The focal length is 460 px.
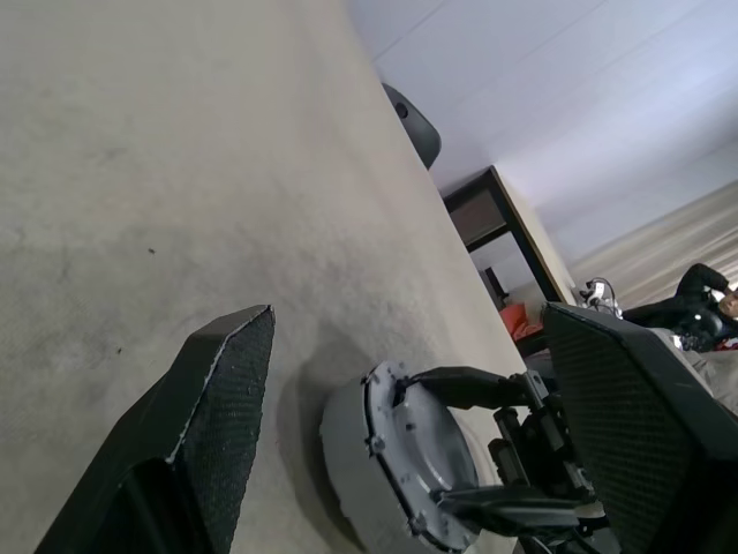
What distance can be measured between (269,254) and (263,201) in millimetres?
37

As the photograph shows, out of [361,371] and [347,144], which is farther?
[347,144]

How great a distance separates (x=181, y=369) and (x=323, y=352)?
0.152 metres

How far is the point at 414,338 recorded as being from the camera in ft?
1.080

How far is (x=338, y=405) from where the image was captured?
0.198 meters

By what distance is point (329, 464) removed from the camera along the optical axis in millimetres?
184

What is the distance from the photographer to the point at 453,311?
44.4 cm

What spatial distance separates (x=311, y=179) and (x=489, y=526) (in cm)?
23.1

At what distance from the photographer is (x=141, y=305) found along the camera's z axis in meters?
0.142

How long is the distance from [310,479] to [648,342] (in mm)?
138

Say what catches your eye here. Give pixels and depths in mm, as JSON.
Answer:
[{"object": "thick round motor housing", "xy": [340, 433], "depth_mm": 189}]

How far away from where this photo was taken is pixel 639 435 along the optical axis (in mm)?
68

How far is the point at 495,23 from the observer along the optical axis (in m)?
0.879

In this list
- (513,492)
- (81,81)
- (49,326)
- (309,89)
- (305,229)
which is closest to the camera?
(49,326)

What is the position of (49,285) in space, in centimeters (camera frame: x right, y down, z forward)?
(-8.7, 0.2, 12.0)

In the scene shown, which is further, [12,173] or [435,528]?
[435,528]

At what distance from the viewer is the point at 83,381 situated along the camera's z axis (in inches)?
4.53

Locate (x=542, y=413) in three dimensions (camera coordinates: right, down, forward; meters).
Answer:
(0.092, 0.073, 0.239)
